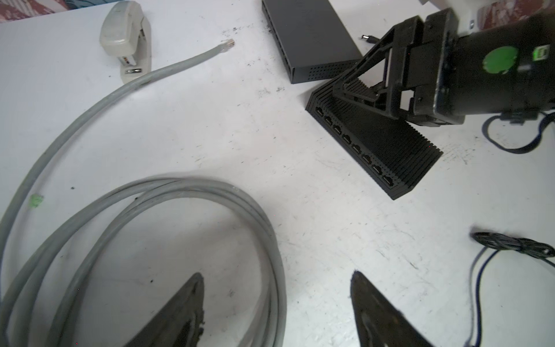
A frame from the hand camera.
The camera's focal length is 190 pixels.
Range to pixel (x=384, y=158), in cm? 19.6 cm.
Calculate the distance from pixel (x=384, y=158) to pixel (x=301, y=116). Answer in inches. 4.0 in.
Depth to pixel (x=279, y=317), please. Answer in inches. 6.0 in.
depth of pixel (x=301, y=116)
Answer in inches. 9.5 in.
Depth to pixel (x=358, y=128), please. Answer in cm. 20.9 cm.
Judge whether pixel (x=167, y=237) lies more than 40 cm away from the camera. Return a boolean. False
